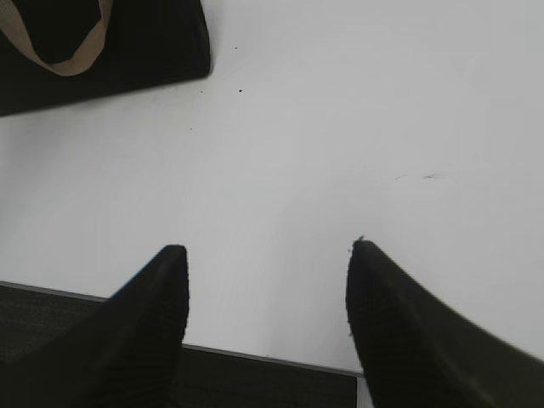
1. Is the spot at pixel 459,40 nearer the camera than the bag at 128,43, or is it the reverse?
The bag at 128,43 is the nearer one.
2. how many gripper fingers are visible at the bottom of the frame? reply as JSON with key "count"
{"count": 2}
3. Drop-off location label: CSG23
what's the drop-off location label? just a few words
CSG23
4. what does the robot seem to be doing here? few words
Moving an open gripper over a table
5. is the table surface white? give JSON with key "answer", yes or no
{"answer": "yes"}
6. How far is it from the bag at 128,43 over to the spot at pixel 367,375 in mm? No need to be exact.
~383 millimeters
